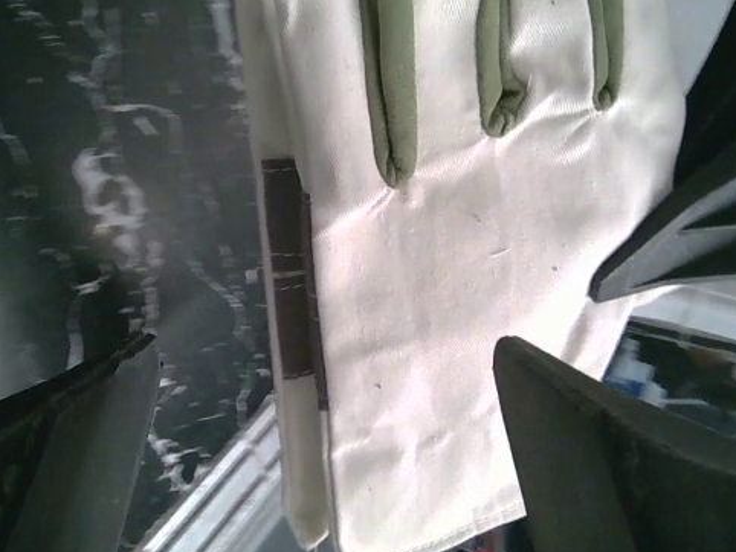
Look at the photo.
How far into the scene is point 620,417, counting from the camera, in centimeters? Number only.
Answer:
9.4
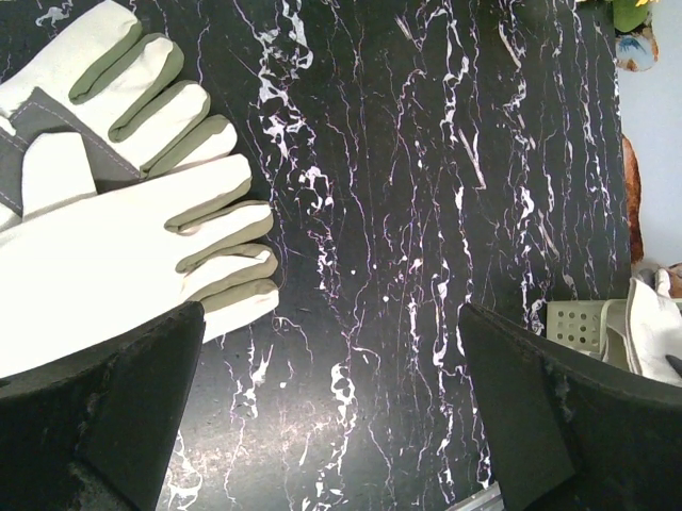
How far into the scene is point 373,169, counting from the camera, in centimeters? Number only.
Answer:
43.0
